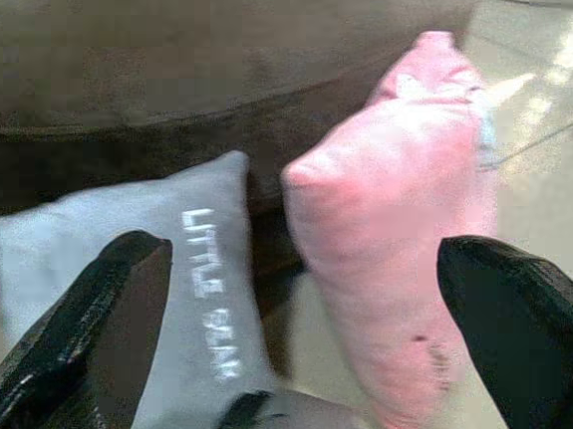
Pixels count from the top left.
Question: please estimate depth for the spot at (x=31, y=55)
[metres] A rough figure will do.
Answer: 0.31 m

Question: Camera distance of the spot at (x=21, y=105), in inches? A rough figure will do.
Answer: 12 in

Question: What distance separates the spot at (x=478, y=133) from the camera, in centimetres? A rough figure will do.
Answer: 34 cm

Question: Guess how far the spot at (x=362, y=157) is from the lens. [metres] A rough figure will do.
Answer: 0.28 m

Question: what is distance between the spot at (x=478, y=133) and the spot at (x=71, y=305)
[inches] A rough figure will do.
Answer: 14 in

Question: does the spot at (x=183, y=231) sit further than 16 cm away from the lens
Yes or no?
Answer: yes

